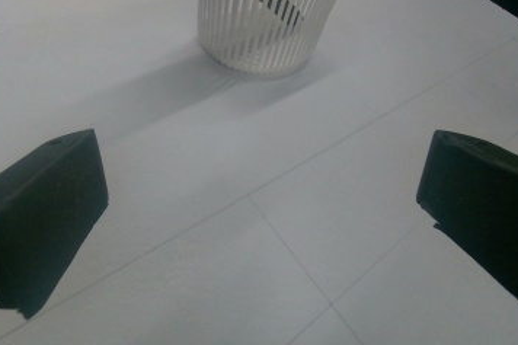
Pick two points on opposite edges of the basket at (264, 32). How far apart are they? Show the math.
Actual size ≈ 11.4 cm
Opposite edges: (198, 36), (319, 36)
Apparent size = 319 - 198 = 121 px
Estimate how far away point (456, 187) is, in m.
0.076
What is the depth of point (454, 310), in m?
0.215
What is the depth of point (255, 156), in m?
0.255
